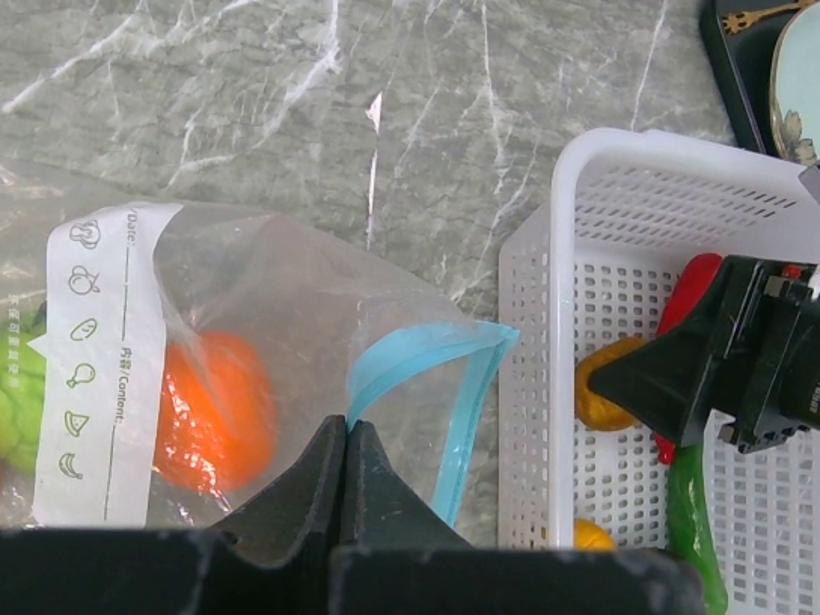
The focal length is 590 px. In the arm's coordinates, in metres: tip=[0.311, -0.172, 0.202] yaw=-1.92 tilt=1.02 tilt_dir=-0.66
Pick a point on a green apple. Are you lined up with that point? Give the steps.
Green apple: at (5, 391)
Going straight down, the gripper lands at: (235, 417)
Offset right in the picture ≈ -0.090 m
Offset up in the picture ≈ 0.011 m
Picture right, in the arm's axes = (cos(yaw), sin(yaw)) = (cos(-1.92), sin(-1.92)) = (-0.342, -0.940)
Picture up, in the arm's axes = (-sin(yaw), cos(yaw)) = (0.940, -0.342)
Move = offset right × picture right + offset up × picture up = -0.090 × (-0.342, -0.940) + 0.011 × (0.940, -0.342) = (0.041, 0.081) m
Goal = tip + move = (0.311, -0.172) + (0.041, 0.081) = (0.352, -0.091) m
Length of the move = √(0.041² + 0.081²) = 0.091 m
Lined up (within 0.02 m)? 0.091 ≥ 0.02, so no
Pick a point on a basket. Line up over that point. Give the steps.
Basket: at (531, 376)
Going straight down, the gripper lands at: (235, 417)
Offset right in the picture ≈ 0.163 m
Offset up in the picture ≈ 0.022 m
Picture right, in the arm's axes = (cos(yaw), sin(yaw)) = (cos(-1.92), sin(-1.92)) = (-0.342, -0.940)
Picture up, in the arm's axes = (-sin(yaw), cos(yaw)) = (0.940, -0.342)
Move = offset right × picture right + offset up × picture up = 0.163 × (-0.342, -0.940) + 0.022 × (0.940, -0.342) = (-0.035, -0.161) m
Goal = tip + move = (0.311, -0.172) + (-0.035, -0.161) = (0.276, -0.333) m
Length of the move = √((-0.035)² + (-0.161)²) = 0.165 m
Lined up before moving (within 0.02 m)? 0.165 ≥ 0.02, so no
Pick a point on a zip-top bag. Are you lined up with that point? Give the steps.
Zip-top bag: at (275, 282)
Going straight down, the gripper lands at: (235, 417)
Offset right in the picture ≈ 0.031 m
Offset up in the picture ≈ 0.073 m
Picture right, in the arm's axes = (cos(yaw), sin(yaw)) = (cos(-1.92), sin(-1.92)) = (-0.342, -0.940)
Picture up, in the arm's axes = (-sin(yaw), cos(yaw)) = (0.940, -0.342)
Move = offset right × picture right + offset up × picture up = 0.031 × (-0.342, -0.940) + 0.073 × (0.940, -0.342) = (0.058, -0.054) m
Goal = tip + move = (0.311, -0.172) + (0.058, -0.054) = (0.369, -0.226) m
Length of the move = √(0.058² + (-0.054)²) = 0.079 m
Lined up (within 0.02 m)? 0.079 ≥ 0.02, so no
